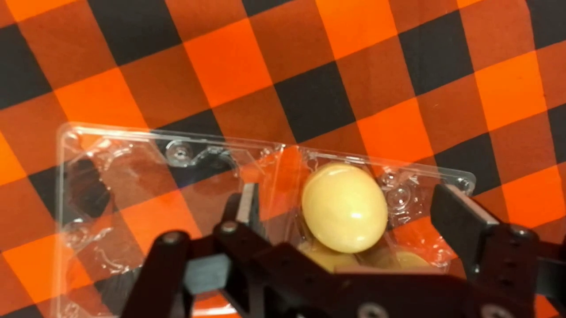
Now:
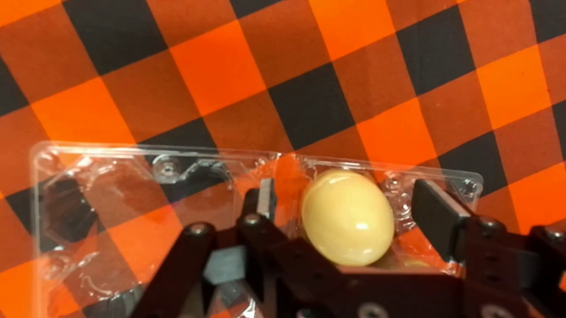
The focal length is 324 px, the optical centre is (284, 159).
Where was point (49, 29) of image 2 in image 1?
[73, 21]
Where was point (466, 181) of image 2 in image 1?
[459, 179]
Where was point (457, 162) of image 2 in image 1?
[451, 161]
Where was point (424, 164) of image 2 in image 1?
[420, 161]
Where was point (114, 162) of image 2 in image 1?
[130, 145]
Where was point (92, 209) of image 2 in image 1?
[108, 188]
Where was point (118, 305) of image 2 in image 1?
[127, 280]
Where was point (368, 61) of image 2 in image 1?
[371, 61]
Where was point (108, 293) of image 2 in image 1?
[119, 267]
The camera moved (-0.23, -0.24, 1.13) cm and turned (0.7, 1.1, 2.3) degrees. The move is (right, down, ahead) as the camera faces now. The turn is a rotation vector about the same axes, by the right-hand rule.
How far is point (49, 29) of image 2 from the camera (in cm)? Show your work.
Match in image 1: (73, 21)
Lens distortion: small
Corrected for the turn = (73, 21) rotated by (-0.7, -1.1, -2.3) degrees = (60, 33)
Parallax in x = 60 - 49 = 11 px
Pixels from centre = 60 - 284 = -224 px
Depth = (focal length * move right - pixels from centre * move ahead) / parallax = (324 * (-0.23) - (-224) * 1.13) / 11 = (-74.52 - (-253.12)) / 11 = 178.6 / 11 = 16.2 cm
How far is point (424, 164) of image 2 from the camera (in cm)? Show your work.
Match in image 1: (420, 161)
Lens distortion: small
Corrected for the turn = (420, 161) rotated by (-0.7, -1.1, -2.3) degrees = (413, 160)
Parallax in x = 413 - 424 = -11 px
Pixels from centre = 413 - 284 = 129 px
Depth = (focal length * move right - pixels from centre * move ahead) / parallax = (324 * (-0.23) - 129 * 1.13) / (-11) = (-74.52 - 145.77) / (-11) = -220.29 / (-11) = 20.0 cm
